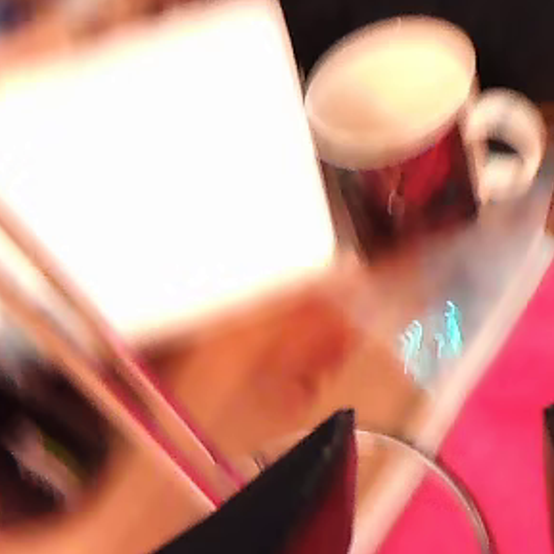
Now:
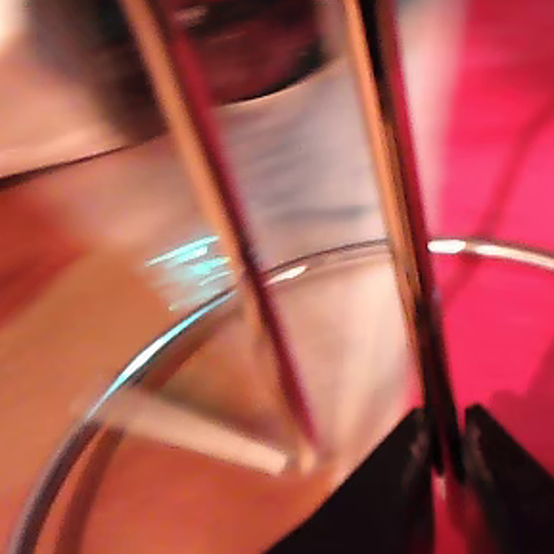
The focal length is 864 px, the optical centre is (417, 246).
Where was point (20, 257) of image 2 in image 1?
[327, 339]
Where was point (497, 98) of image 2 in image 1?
out of view
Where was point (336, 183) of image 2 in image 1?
[491, 303]
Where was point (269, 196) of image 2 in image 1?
[456, 309]
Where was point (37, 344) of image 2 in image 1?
[347, 391]
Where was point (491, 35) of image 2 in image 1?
out of view
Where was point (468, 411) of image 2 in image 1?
on the gripper
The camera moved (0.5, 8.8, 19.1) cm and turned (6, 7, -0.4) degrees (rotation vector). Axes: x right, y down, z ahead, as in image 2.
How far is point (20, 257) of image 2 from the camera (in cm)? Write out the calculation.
In image 1: (327, 339)
Lens distortion: small
Corrected for the turn = (327, 339) rotated by (-6, -7, 0.4) degrees = (215, 434)
Shift in x = 215 - 20 = 195 px
Pixels from centre = 215 - 417 = -202 px
Depth = (focal length * move right - pixels from centre * move ahead) / shift = (864 * 0.5 - (-202) * 19.1) / 195 = (432 - (-3858.2)) / 195 = 4290.2 / 195 = 22.0 cm
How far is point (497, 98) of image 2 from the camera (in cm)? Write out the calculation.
In image 1: out of view, so can't triangulate
Estimated depth ~ 23.6 cm
